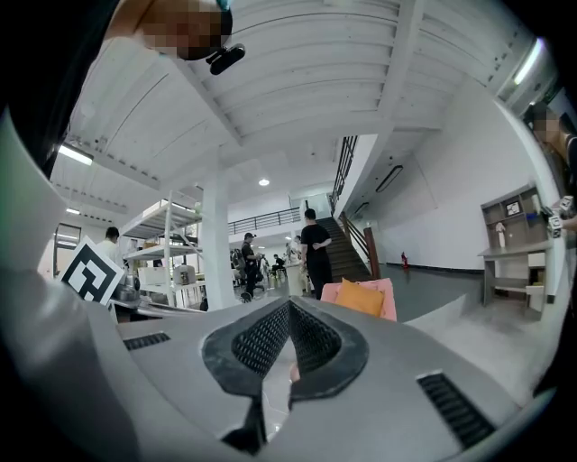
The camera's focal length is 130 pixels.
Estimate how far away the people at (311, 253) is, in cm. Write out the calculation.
Actual span ≈ 42.8 cm
Edges: (302, 254), (327, 253)
Span in the image = sqrt((327 - 302)^2 + (254 - 253)^2) = 25 px
Depth = focal length * actual span / span in the image = 130 * 42.8 / 25 = 222.6 cm
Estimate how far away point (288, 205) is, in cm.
805.9
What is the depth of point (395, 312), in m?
0.711
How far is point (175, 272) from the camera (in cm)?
121.0
